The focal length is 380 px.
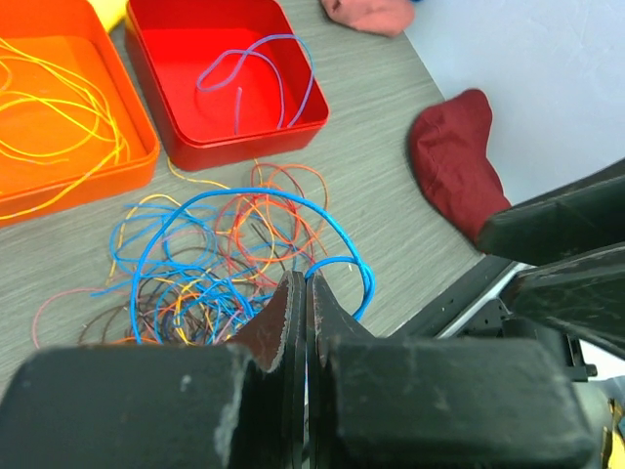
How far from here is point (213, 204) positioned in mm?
416

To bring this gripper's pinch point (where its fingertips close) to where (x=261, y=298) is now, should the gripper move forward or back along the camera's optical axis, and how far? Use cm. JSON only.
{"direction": "forward", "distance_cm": 25.0}

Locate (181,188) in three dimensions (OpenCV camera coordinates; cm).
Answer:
(-14.0, -5.1, 40.5)

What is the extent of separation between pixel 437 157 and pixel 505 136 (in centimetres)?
17.2

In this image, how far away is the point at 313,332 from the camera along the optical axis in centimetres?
9.0

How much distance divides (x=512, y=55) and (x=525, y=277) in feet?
2.056

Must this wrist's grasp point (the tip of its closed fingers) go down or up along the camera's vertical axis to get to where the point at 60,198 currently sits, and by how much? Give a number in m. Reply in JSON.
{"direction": "up", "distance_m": 0.051}

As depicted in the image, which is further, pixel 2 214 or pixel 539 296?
pixel 2 214

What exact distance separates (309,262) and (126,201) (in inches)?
8.00

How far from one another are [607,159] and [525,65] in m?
0.187

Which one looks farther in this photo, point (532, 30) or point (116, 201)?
point (532, 30)

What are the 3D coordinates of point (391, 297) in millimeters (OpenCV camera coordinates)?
(98, 77, 484)

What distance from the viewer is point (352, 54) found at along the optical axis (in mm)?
592

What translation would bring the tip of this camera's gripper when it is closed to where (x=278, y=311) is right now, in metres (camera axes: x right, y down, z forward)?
(-0.006, 0.001, -0.048)

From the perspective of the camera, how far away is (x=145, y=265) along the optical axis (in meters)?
0.364

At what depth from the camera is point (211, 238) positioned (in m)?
0.402

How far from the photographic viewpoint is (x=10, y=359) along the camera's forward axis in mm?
300

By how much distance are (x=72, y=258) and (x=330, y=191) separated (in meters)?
0.292

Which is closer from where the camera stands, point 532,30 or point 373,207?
point 373,207

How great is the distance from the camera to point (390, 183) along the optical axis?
1.786 feet

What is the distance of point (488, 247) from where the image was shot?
0.141 meters

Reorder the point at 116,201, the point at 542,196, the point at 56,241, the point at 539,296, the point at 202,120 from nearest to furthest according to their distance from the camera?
the point at 539,296, the point at 542,196, the point at 56,241, the point at 116,201, the point at 202,120

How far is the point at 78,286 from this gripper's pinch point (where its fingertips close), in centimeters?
27.8

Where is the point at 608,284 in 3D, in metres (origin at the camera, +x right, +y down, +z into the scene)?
(0.081, 0.013, 0.104)

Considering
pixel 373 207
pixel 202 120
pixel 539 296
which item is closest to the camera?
pixel 539 296

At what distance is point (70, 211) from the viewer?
0.351 m

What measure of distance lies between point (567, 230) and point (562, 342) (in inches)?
12.39
